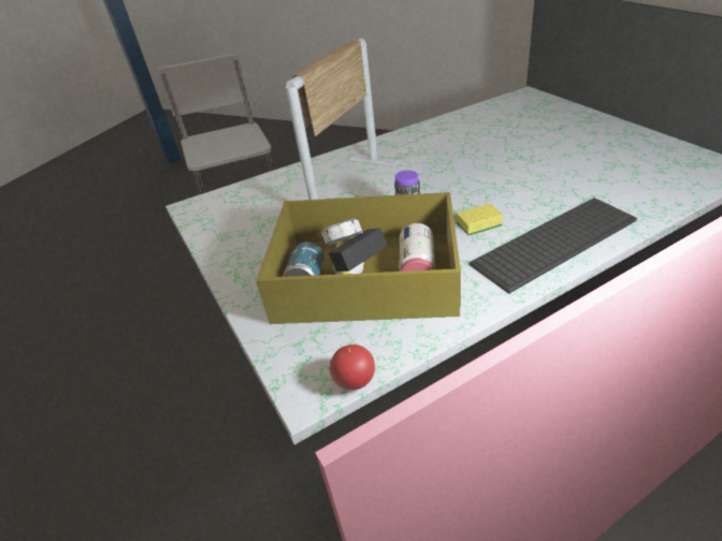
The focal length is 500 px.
Which one is closer up, the sponge at 479,219 or the block at 358,249? Reply in plain English.
Pretty sure it's the block.
depth of the jar at 416,248
Reply in plain English.
About 1088 millimetres.
What depth would a depth sensor at the camera report for the spot at 170,424? Reply in plain English.
That's 1963 millimetres.
What depth does the camera see the spot at 8,357 at? Reply in plain English.
The spot at 8,357 sits about 2361 millimetres away.
Depth reading at the spot at 427,287? Reply in plain English.
It's 980 millimetres away.
Is the spot at 316,293 nearer to the point the photo was taken from than the spot at 585,517?
Yes
Guess how far the spot at 115,351 is from the lens. Reply in plain English.
Approximately 2311 millimetres.
